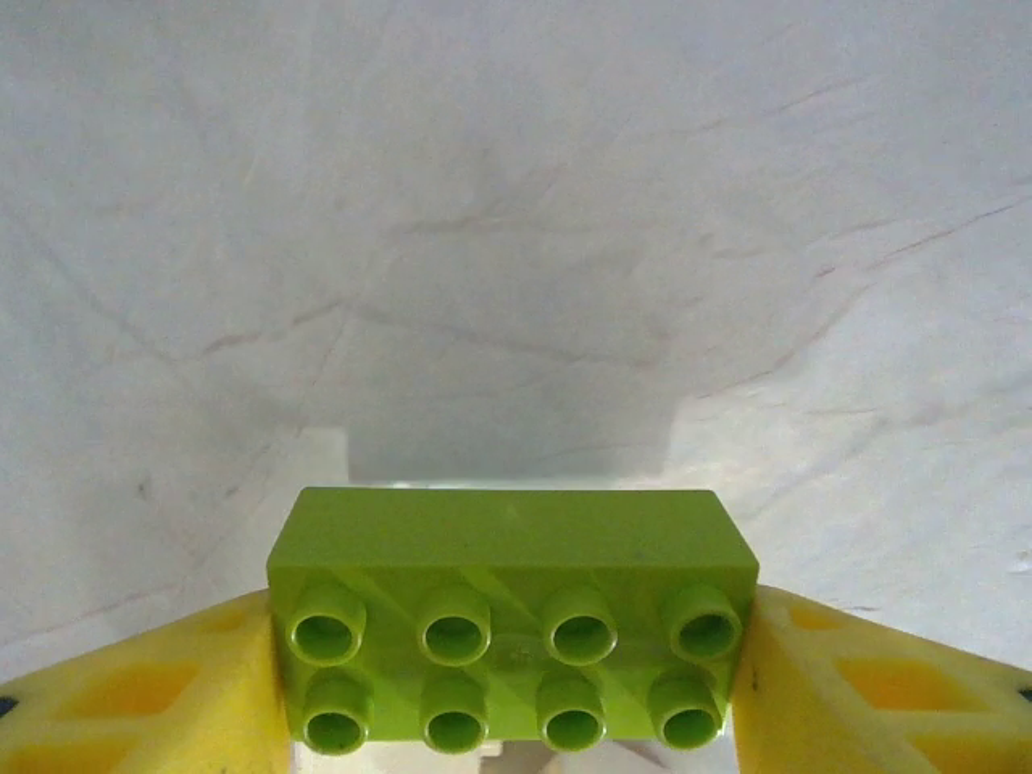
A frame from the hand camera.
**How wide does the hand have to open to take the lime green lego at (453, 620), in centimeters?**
3.5 centimeters

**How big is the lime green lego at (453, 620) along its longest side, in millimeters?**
60 millimeters

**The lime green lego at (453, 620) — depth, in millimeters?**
81 millimeters

